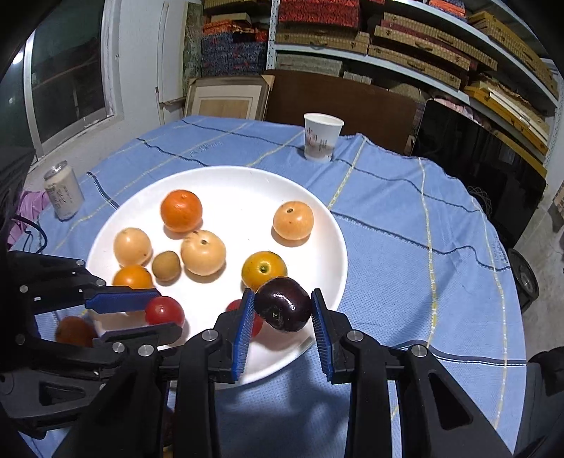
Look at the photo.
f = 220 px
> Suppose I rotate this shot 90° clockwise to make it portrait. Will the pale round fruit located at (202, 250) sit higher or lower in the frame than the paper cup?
higher
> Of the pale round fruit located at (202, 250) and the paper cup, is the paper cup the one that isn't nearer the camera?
yes
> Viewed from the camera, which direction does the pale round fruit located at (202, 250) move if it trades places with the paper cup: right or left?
right
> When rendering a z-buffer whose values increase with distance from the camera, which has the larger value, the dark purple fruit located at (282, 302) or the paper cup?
the paper cup
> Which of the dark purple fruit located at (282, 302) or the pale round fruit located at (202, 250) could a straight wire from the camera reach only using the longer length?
the pale round fruit
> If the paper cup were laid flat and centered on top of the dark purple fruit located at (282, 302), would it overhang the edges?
yes
